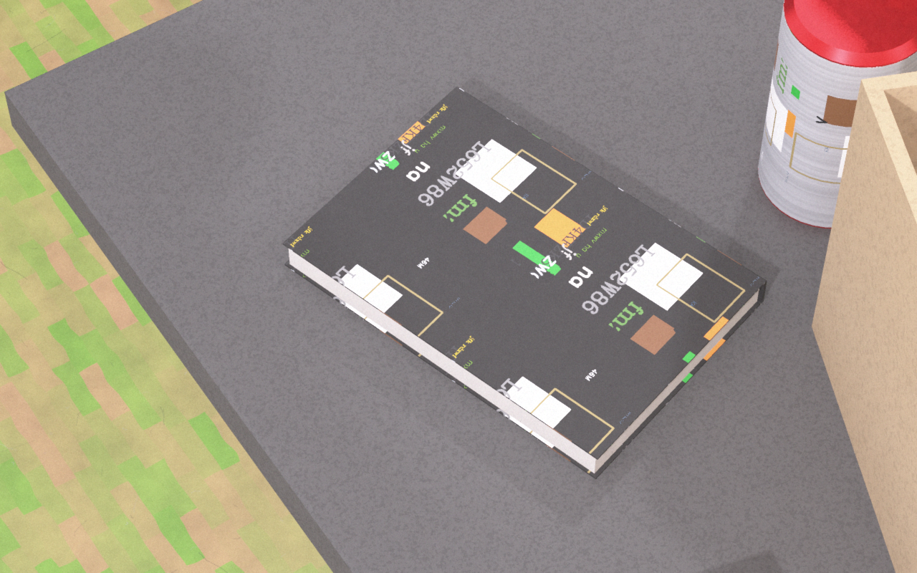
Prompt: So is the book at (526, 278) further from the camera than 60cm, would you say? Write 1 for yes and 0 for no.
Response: 1

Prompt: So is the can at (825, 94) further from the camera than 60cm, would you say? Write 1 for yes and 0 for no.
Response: 1

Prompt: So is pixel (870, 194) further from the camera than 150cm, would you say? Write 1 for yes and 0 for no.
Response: 0

